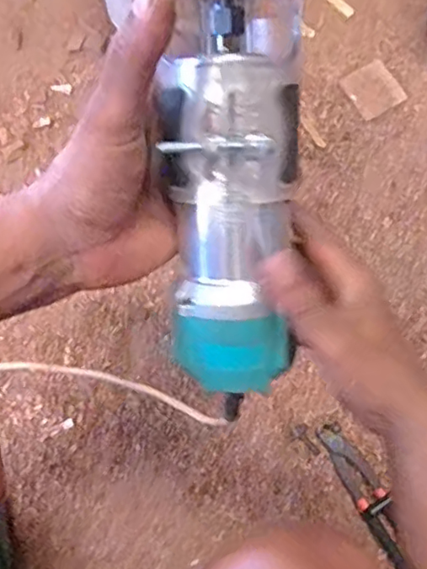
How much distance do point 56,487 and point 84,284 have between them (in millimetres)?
459

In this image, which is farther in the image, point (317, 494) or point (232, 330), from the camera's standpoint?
point (317, 494)

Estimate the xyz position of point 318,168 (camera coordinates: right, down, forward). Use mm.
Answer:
(142, -151, 782)

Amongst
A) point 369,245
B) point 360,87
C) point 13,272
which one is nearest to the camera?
point 13,272

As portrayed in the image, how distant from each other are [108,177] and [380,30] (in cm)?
74.1

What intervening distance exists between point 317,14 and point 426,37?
6.38 inches

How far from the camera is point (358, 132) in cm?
78.8

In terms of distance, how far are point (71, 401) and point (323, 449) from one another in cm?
31.1

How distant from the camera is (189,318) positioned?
1.008 feet

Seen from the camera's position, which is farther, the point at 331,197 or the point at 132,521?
the point at 331,197

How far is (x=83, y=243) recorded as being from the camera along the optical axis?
28.2 cm

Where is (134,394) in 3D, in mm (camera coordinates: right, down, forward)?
(-97, 137, 692)

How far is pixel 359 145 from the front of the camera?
2.562ft

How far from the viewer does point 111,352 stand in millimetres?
716

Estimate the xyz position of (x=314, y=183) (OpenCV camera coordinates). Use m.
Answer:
(0.135, -0.130, 0.776)

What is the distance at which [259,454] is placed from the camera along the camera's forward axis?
65.8 cm

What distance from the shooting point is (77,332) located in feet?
2.359

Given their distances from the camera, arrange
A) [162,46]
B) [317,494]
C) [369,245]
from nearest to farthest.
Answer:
[162,46] → [317,494] → [369,245]

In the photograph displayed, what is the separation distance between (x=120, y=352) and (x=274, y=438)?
221 mm

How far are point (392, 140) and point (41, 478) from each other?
0.619 metres

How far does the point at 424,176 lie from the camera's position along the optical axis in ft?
2.374

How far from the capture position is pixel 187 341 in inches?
12.26
